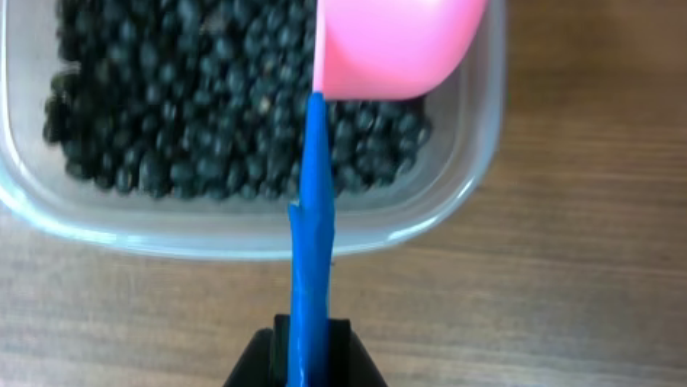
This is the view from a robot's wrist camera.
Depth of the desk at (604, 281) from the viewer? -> ~0.224 m
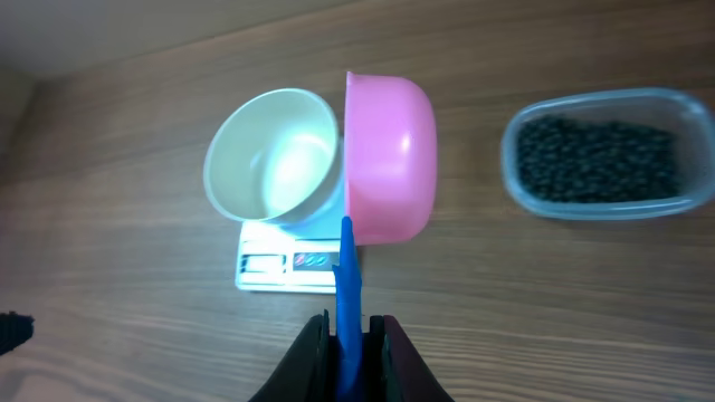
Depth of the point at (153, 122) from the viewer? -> ~0.664 m
